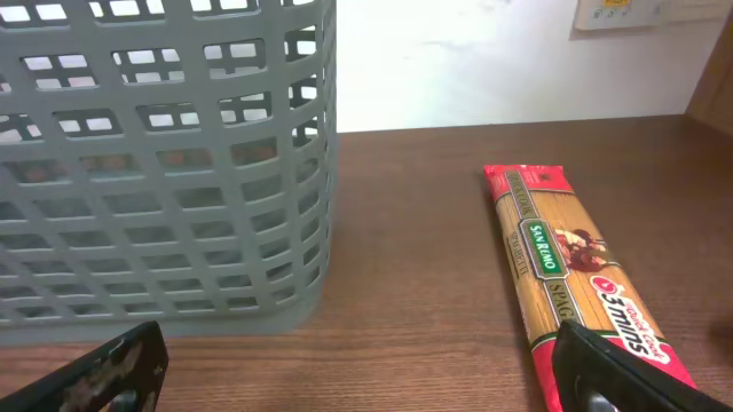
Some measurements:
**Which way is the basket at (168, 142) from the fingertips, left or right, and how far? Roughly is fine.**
Left by 9 cm

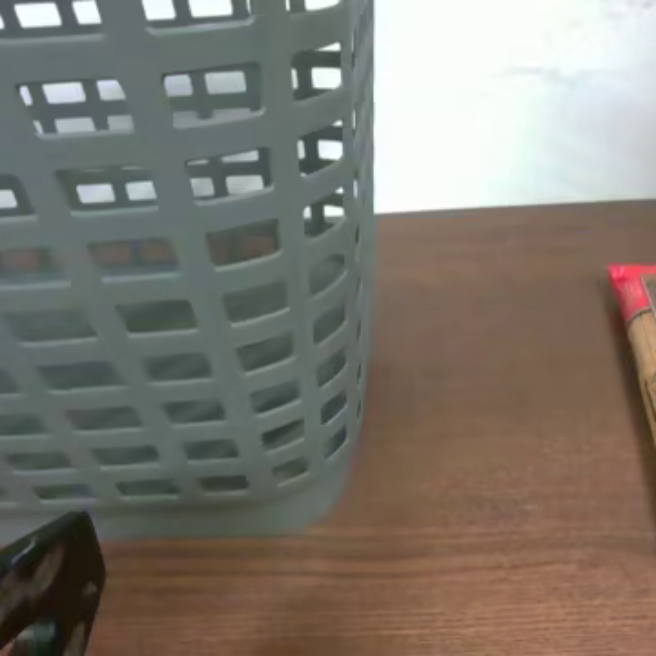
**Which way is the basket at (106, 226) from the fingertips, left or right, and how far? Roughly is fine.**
Left by 9 cm

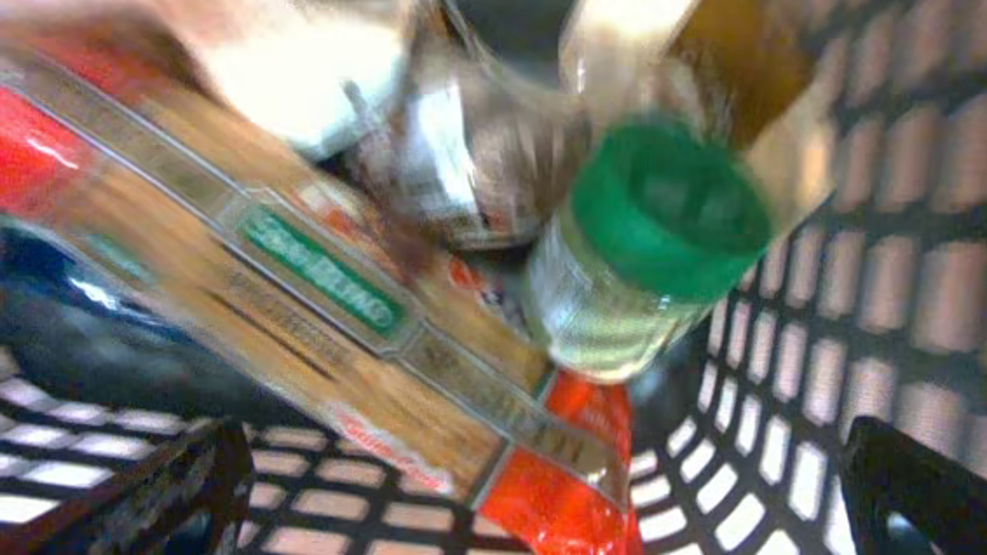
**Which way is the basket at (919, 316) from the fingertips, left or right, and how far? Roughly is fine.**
Right by 9 cm

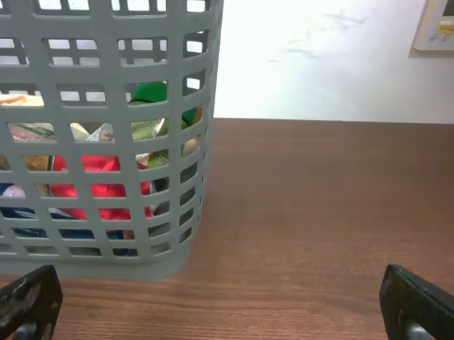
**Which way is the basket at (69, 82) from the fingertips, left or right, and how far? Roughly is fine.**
Left by 8 cm

